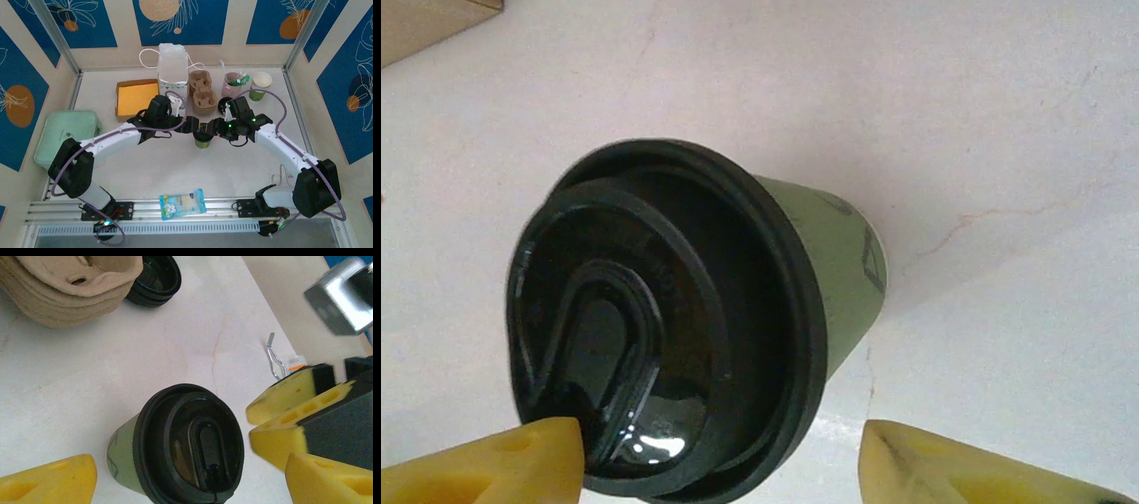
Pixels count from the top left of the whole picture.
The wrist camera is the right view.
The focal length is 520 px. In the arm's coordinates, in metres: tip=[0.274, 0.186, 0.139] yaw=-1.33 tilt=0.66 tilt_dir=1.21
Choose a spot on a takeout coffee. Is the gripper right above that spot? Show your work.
Takeout coffee: at (690, 326)
Where the gripper would land: (746, 425)
Offset right in the image ≈ -0.011 m
Offset up in the image ≈ 0.018 m
Image right, in the arm's axes = (cos(yaw), sin(yaw)) = (cos(-1.33), sin(-1.33)) = (0.238, -0.971)
Image up, in the arm's axes = (-sin(yaw), cos(yaw)) = (0.971, 0.238)
Move = offset right * image right + offset up * image up = -0.011 * (0.238, -0.971) + 0.018 * (0.971, 0.238) = (0.015, 0.015) m
Target = tip + move = (0.274, 0.186) + (0.015, 0.015) = (0.289, 0.201) m
Length of the move = sqrt(0.015^2 + 0.015^2) = 0.021 m
Lined up (within 0.02 m)? 0.021 >= 0.02, so no
